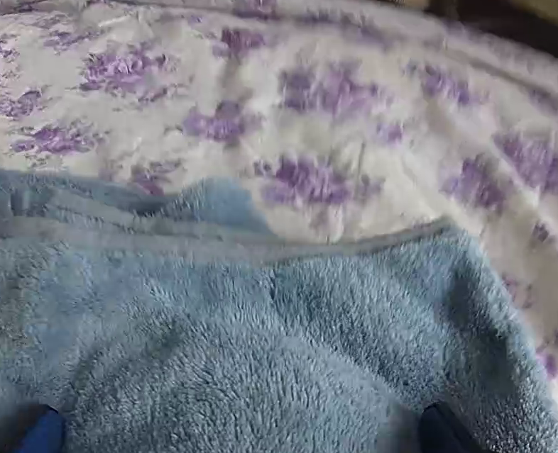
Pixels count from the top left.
in the picture how much farther away the point at x=478, y=354 is than the point at x=28, y=405
Tell me briefly.
Estimated 0.023 metres.

distance camera the point at x=225, y=18
Tell me briefly.
Close to 0.350 metres.

Tell me the distance between the point at x=225, y=18 and the point at x=28, y=405. Tell me briefly.
Approximately 0.345 metres.

